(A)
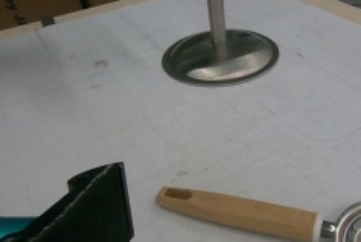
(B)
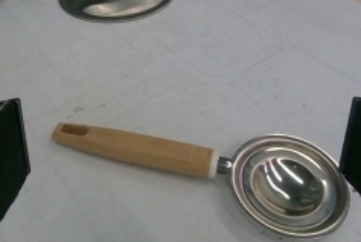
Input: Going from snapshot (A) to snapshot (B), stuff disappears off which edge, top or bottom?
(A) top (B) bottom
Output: (A)
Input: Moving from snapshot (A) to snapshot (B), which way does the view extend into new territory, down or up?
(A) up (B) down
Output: (B)
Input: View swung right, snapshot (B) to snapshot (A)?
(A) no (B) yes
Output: (A)
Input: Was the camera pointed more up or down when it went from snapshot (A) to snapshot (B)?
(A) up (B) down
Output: (B)
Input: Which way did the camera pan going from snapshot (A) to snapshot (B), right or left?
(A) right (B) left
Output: (A)
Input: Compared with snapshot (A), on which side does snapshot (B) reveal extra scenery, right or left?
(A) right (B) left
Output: (A)
